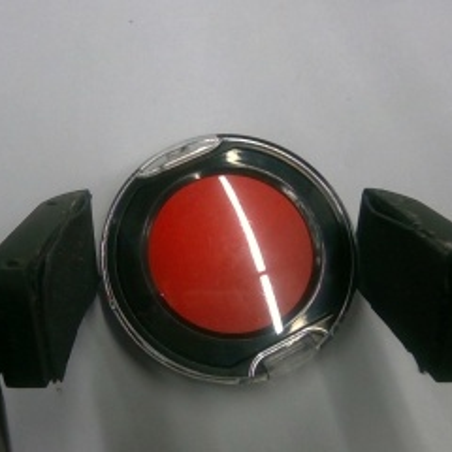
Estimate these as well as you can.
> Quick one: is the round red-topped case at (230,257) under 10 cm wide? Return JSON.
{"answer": true}
